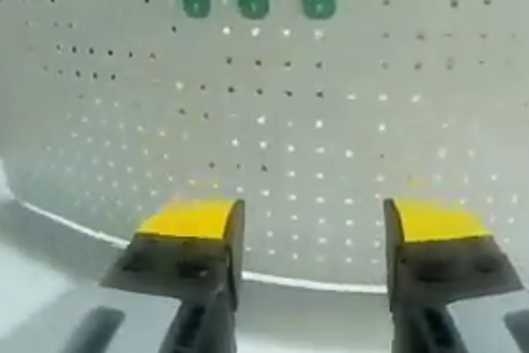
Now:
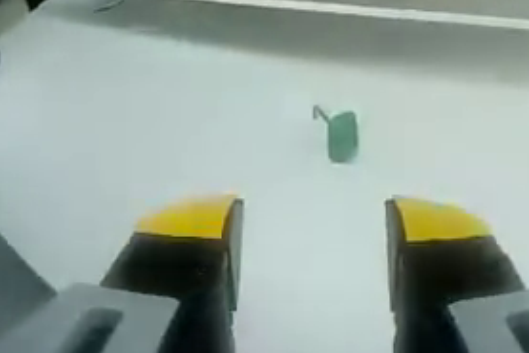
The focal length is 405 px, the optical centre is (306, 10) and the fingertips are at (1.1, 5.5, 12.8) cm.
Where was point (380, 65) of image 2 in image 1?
[278, 335]
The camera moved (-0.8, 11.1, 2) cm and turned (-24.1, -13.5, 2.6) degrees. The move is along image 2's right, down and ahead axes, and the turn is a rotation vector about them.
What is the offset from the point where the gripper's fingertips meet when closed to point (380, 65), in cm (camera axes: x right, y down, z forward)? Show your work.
Same point in image 1: (278, 335)
Lens distortion: too large to triangulate
Depth by eye ≈ 36.5 cm
Right of the camera ≈ 6.8 cm
Down from the camera ≈ 5.1 cm
Offset = (right, down, depth) - fingertips = (6.8, 5.1, 36.5) - (1.1, 5.5, 12.8) = (5.7, -0.4, 23.7) cm
Would closing now pinch that exact spot? no
